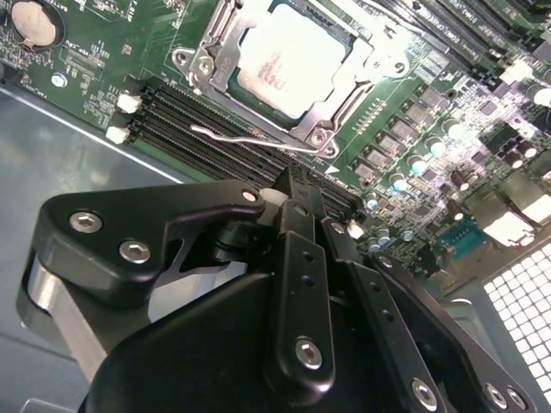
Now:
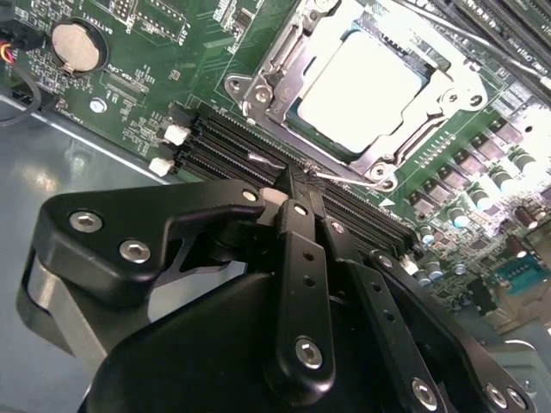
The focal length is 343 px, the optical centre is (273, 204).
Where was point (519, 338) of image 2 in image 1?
[461, 297]
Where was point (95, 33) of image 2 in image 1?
[52, 10]
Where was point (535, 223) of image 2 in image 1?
[466, 185]
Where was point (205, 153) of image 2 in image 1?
[159, 124]
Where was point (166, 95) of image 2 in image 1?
[121, 69]
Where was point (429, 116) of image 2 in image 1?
[357, 83]
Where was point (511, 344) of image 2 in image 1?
[455, 302]
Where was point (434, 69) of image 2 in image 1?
[356, 37]
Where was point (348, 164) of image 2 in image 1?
[289, 131]
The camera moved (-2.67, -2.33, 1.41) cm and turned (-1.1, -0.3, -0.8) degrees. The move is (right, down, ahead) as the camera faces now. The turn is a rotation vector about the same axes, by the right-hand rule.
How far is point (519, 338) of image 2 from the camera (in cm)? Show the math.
In image 1: (461, 297)
Lens distortion: small
Corrected for the turn = (461, 297) rotated by (1.1, 0.3, 0.8) degrees = (461, 293)
Disparity in x = 461 - 519 = -58 px
Pixels from centre = 461 - 273 = 188 px
Depth = (focal length · move right - pixels from centre · move ahead) / disparity = (343 · (-2.67) - 188 · 1.41) / (-58) = (-915.81 - 265.08) / (-58) = -1180.89 / (-58) = 20.4 cm
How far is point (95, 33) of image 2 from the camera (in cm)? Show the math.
In image 1: (52, 10)
Lens distortion: small
Corrected for the turn = (52, 10) rotated by (1.1, 0.3, 0.8) degrees = (55, -1)
Disparity in x = 55 - 95 = -40 px
Pixels from centre = 55 - 273 = -218 px
Depth = (focal length · move right - pixels from centre · move ahead) / disparity = (343 · (-2.67) - (-218) · 1.41) / (-40) = (-915.81 - (-307.38)) / (-40) = -608.43 / (-40) = 15.2 cm
